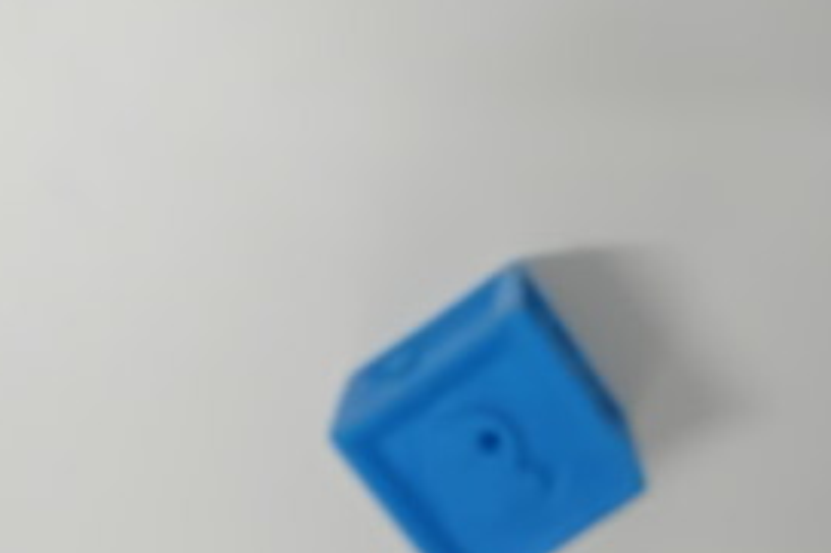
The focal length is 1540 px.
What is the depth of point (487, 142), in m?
0.378
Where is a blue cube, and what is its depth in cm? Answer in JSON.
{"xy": [481, 429], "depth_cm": 35.1}
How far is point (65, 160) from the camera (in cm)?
37.7
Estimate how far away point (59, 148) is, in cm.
37.6
